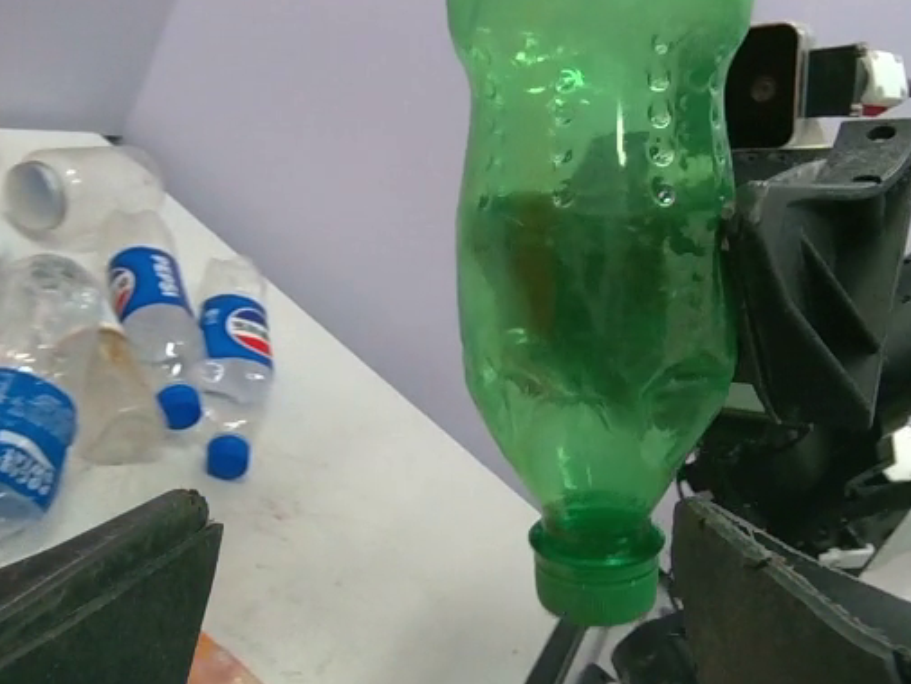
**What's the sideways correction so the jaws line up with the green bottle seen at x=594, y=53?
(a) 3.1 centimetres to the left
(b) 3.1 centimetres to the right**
b

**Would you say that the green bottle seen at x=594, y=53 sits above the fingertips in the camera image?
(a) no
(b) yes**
b

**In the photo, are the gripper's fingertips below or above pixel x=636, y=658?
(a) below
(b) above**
b

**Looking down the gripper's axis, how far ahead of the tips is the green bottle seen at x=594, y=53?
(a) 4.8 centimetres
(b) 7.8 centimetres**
b

